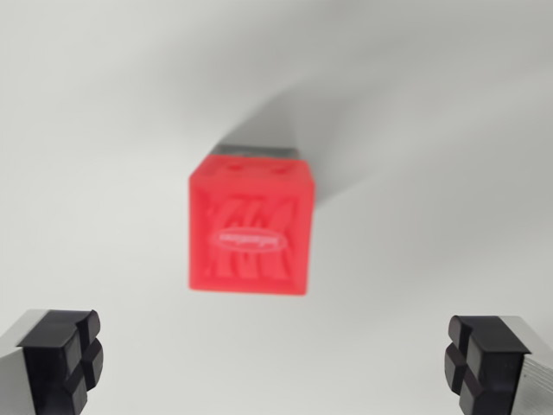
(1) So how far away from us is pixel column 216, row 260 in this picture?
Solution: About 198mm.
(2) depth from camera for pixel column 537, row 130
Solution: Depth: 285mm.
(3) What distance separates pixel column 6, row 83 from the camera?
Solution: Close to 277mm.
